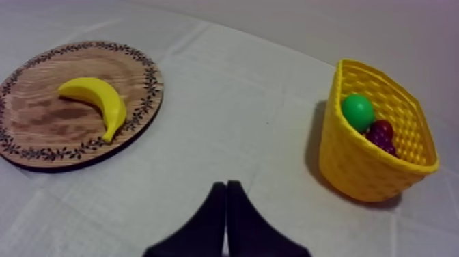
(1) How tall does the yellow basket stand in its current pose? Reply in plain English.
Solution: As it sits, the yellow basket is 105 mm tall.
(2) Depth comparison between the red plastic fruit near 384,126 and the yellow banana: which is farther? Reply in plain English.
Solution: Comparing the red plastic fruit near 384,126 with the yellow banana, the object at greater depth is the red plastic fruit.
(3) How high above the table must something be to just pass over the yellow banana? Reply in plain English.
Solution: The top of the yellow banana is 33 mm above the table.
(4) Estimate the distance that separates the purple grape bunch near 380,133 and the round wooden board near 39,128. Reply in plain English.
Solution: From the purple grape bunch near 380,133 to the round wooden board near 39,128 it is 505 mm.
